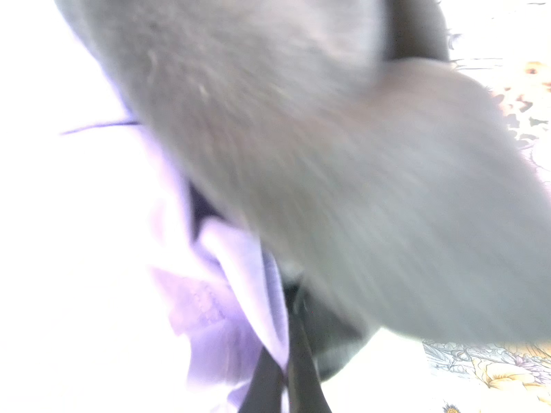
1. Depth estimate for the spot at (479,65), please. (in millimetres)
295 millimetres
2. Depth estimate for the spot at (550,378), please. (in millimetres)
536 millimetres
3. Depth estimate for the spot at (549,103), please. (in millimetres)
281 millimetres
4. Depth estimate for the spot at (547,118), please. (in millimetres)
289 millimetres
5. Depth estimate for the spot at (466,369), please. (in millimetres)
688 millimetres
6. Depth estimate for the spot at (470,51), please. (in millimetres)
292 millimetres
